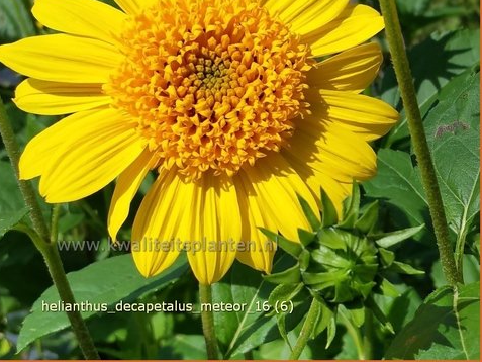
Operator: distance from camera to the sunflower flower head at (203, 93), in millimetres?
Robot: It's roughly 224mm from the lens.
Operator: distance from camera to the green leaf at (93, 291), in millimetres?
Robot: It's roughly 246mm from the lens.
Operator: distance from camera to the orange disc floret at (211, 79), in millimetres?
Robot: It's roughly 225mm from the lens.
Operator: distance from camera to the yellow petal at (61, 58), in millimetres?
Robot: It's roughly 228mm from the lens.
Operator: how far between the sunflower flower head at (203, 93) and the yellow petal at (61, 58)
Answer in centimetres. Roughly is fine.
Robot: I'd say 3cm.
